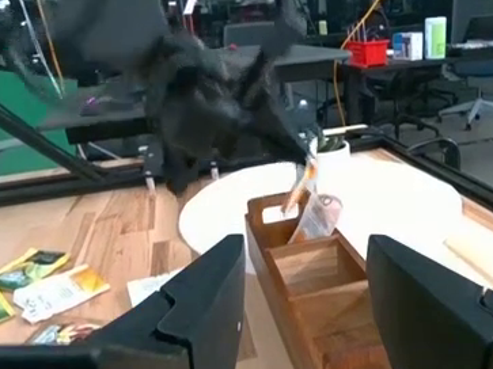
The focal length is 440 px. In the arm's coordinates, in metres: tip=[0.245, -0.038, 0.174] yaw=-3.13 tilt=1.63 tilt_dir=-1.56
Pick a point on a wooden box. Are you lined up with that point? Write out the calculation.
Wooden box: pixel (310, 270)
Where the gripper would land if lowered vertically: below the picture
Offset right in the picture ≈ 0.007 m
Offset up in the picture ≈ 0.265 m
Picture right, in the arm's axes = (cos(yaw), sin(yaw)) = (cos(-3.13), sin(-3.13)) = (-1.000, -0.012)
Picture up, in the arm's axes = (-sin(yaw), cos(yaw)) = (0.012, -1.000)
Move = offset right × picture right + offset up × picture up = 0.007 × (-1.000, -0.012) + 0.265 × (0.012, -1.000) = (-0.004, -0.265) m
Goal = tip + move = (0.245, -0.038) + (-0.004, -0.265) = (0.241, -0.303) m
Length of the move = √((-0.004)² + (-0.265)²) = 0.265 m
Lined up (within 0.02 m)? 0.265 ≥ 0.02, so no
